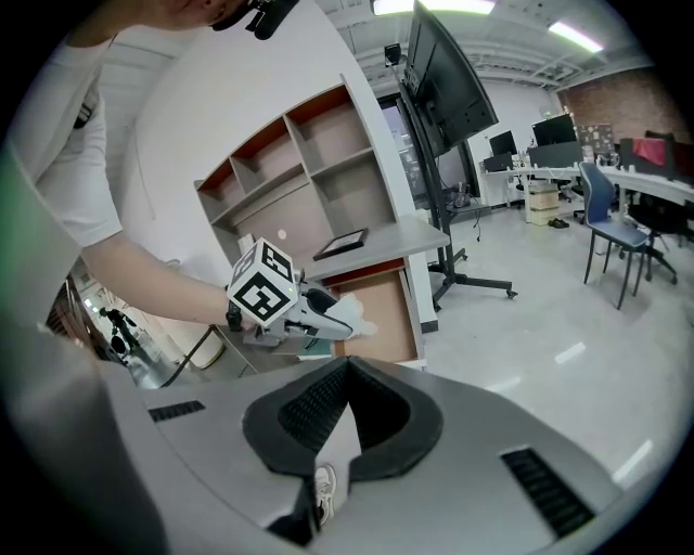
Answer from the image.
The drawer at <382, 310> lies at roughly three hundred ninety-six millimetres from the camera.
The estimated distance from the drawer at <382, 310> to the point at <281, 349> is seven hundred thirteen millimetres.
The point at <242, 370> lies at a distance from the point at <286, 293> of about nine hundred fifty-seven millimetres.
